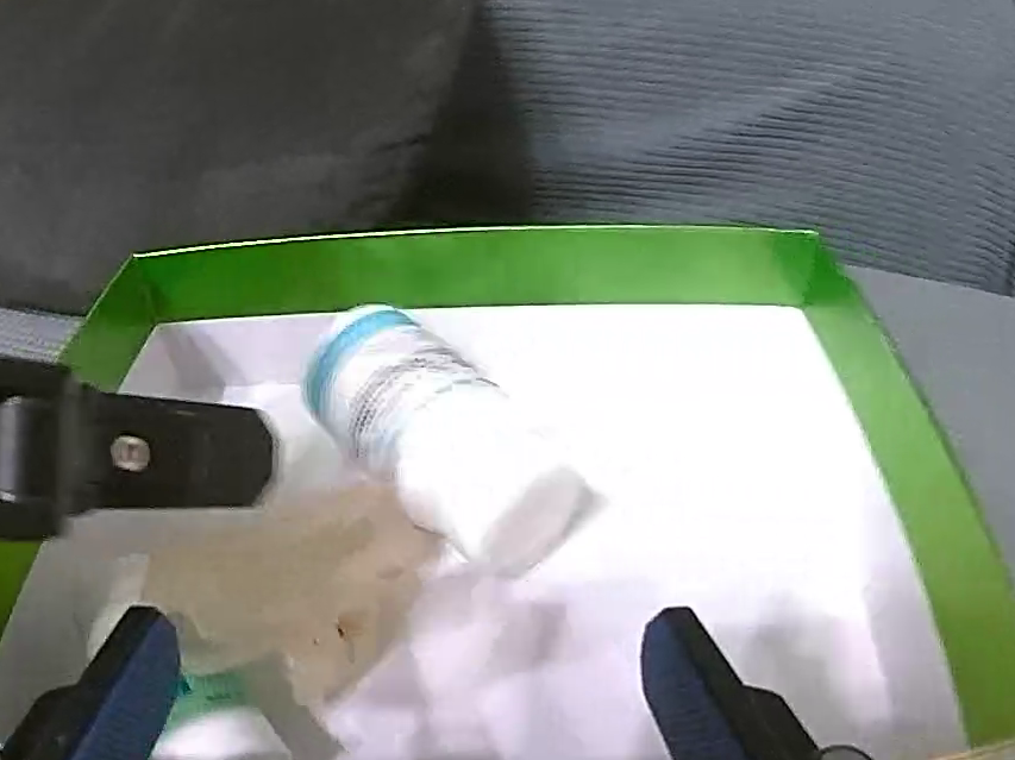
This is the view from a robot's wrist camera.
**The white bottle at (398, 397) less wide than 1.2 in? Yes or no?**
No.

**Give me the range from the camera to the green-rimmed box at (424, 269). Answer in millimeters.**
268 mm.

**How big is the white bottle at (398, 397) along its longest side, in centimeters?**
10.5 cm.

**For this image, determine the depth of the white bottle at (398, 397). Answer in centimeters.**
22.7 cm.

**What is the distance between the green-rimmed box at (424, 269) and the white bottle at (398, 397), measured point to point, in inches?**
2.5 in.

